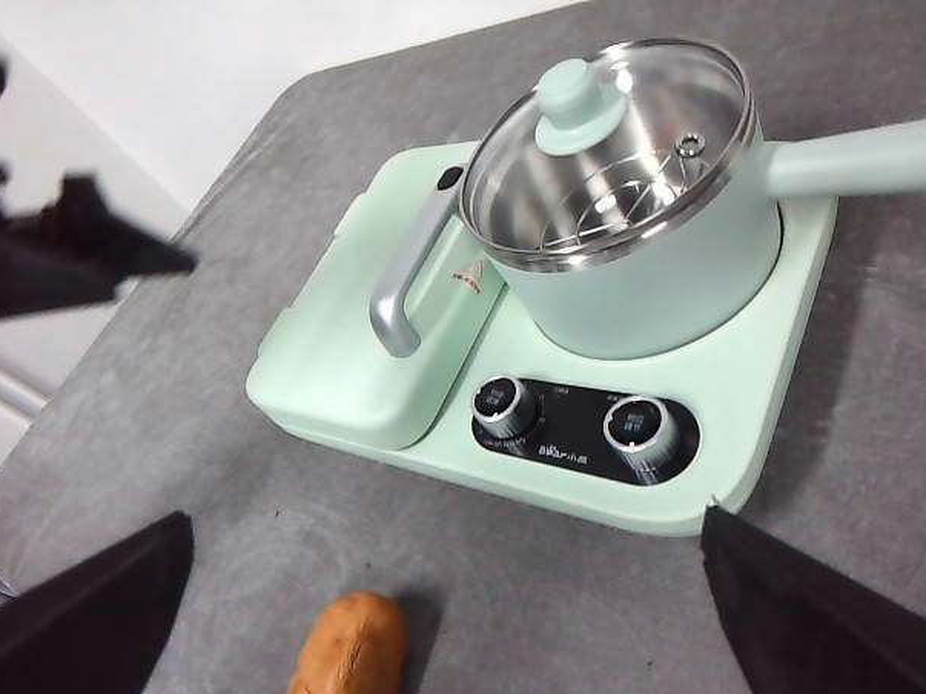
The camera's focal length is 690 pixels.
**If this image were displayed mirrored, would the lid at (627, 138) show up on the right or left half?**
left

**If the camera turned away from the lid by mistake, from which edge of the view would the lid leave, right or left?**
right

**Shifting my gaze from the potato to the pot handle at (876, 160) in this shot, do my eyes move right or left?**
right

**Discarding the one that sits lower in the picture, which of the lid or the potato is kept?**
the lid

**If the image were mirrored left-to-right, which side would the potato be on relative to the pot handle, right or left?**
right

